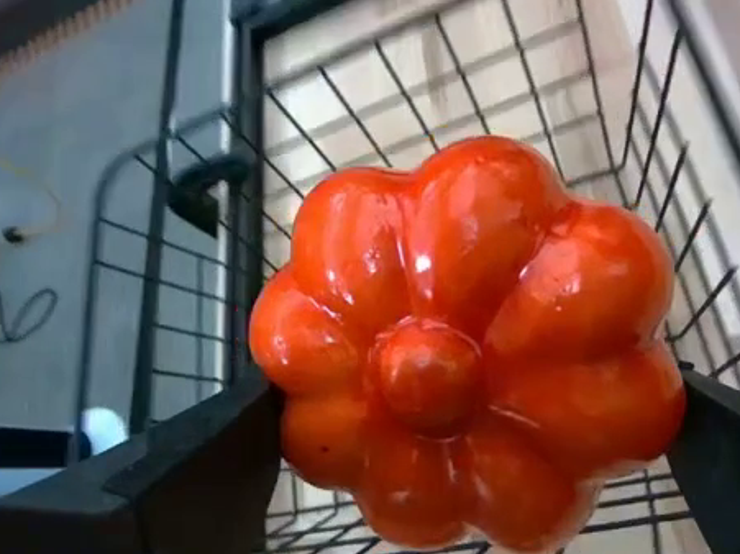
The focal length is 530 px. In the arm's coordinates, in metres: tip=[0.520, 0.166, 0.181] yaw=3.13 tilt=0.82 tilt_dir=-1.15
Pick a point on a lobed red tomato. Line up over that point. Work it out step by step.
Lobed red tomato: at (463, 331)
Where the gripper would land: (475, 389)
Gap right in the image ≈ 0.007 m (measured parallel to the ground, though from here the point appears left of the landing spot)
Gap up in the image ≈ 0.004 m
Image right, in the arm's axes = (cos(yaw), sin(yaw)) = (cos(3.13), sin(3.13)) = (-1.000, 0.012)
Image up, in the arm's axes = (-sin(yaw), cos(yaw)) = (-0.012, -1.000)
Move = gap right × image right + gap up × image up = 0.007 × (-1.000, 0.012) + 0.004 × (-0.012, -1.000) = (-0.007, -0.004) m
New position = tip + move = (0.520, 0.166) + (-0.007, -0.004) = (0.513, 0.162) m
Length of the move = √((-0.007)² + (-0.004)²) = 0.008 m
Lined up already (within 0.02 m)? 0.008 < 0.02, so yes
